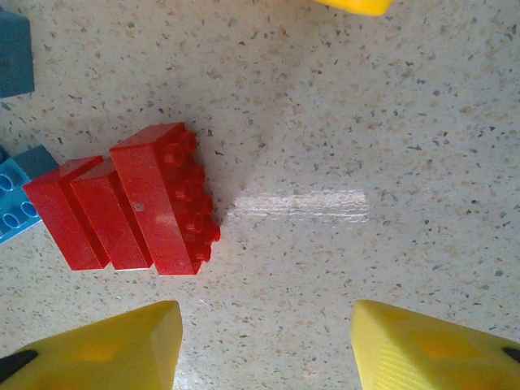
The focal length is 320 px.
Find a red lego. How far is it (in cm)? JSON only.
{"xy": [49, 191], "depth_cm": 13.6}
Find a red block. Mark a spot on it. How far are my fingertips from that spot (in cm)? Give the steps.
Where the fingertips would meet: at (265, 316), depth ~ 9.3 cm
Red block: at (161, 178), depth ~ 12.4 cm
Ahead = object depth - fingertip depth = 12.4 - 9.3 = 3.1 cm
Right of the fingertips ~ -4.0 cm
Down from the fingertips ~ -4.2 cm
Distance = sqrt(ahead**2 + right**2 + down**2) = sqrt(3.1**2 + (-4.0)**2 + (-4.2)**2) = 6.6 cm
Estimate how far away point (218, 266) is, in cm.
18.2
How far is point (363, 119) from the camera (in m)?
0.131
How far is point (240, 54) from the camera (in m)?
0.127
